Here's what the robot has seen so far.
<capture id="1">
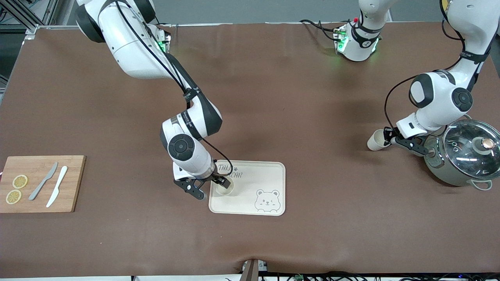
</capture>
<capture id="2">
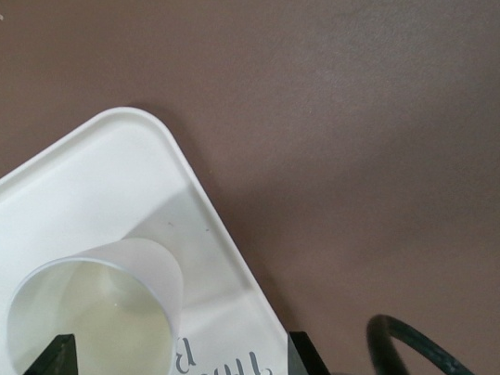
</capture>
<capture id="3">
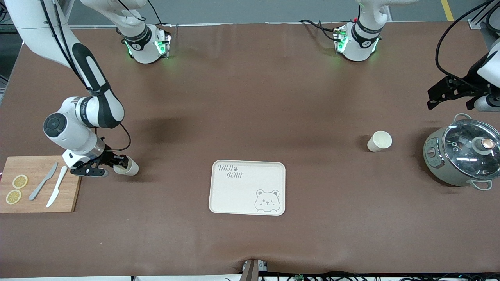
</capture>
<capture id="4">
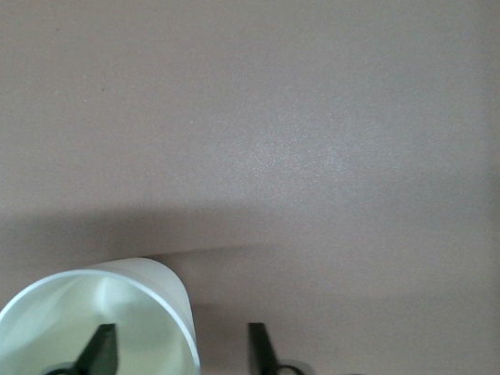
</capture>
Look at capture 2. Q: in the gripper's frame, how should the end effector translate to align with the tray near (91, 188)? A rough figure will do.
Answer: Left 62 mm, up 64 mm
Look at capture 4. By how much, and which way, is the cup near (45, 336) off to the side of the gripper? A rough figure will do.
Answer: Left 61 mm
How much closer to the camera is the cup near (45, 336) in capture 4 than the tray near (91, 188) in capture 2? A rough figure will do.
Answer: 70 mm
